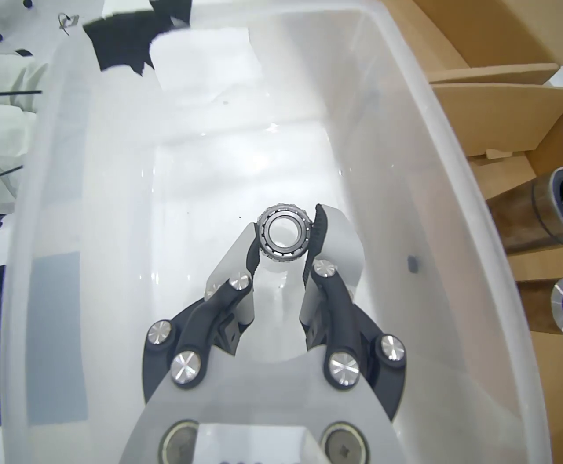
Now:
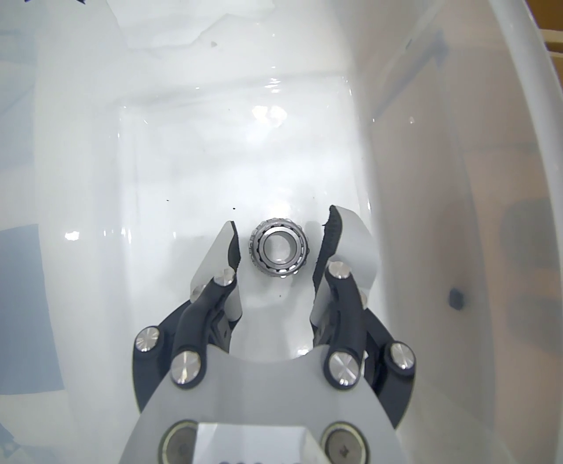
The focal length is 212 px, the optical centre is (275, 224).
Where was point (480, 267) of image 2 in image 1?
[419, 233]
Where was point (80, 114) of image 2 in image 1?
[123, 152]
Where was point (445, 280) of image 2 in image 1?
[403, 252]
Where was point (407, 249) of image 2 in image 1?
[377, 239]
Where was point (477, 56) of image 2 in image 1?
[392, 96]
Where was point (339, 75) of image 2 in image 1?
[317, 120]
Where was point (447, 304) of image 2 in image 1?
[406, 269]
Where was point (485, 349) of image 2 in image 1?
[437, 296]
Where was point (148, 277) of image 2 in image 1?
[169, 275]
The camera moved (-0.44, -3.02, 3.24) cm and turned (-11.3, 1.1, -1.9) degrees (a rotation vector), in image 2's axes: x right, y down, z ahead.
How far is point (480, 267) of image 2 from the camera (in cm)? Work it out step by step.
In image 1: (419, 233)
Lens distortion: too large to triangulate
Estimated depth: about 7.3 cm
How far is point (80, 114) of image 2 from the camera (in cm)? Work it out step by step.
In image 1: (123, 152)
Lens distortion: too large to triangulate
Estimated depth: about 13.9 cm
